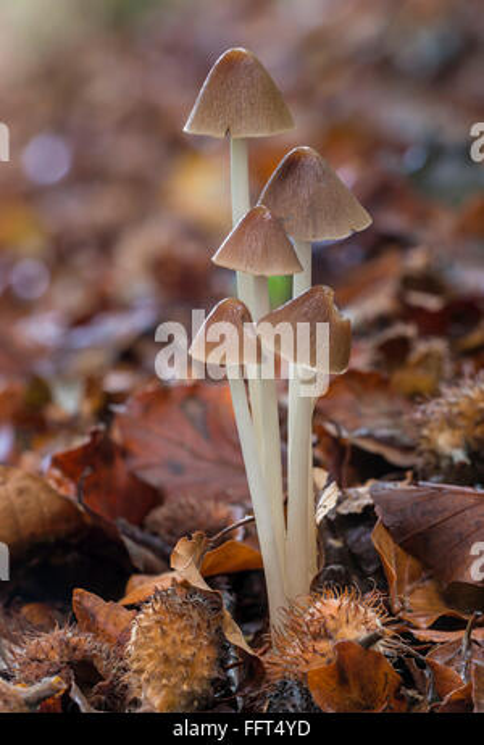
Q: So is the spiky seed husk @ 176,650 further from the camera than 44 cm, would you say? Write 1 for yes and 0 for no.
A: 0
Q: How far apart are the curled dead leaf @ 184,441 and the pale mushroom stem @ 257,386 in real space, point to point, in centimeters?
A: 6.5
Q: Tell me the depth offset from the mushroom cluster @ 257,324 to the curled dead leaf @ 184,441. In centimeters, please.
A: 8.3
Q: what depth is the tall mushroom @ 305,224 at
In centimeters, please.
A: 23.3
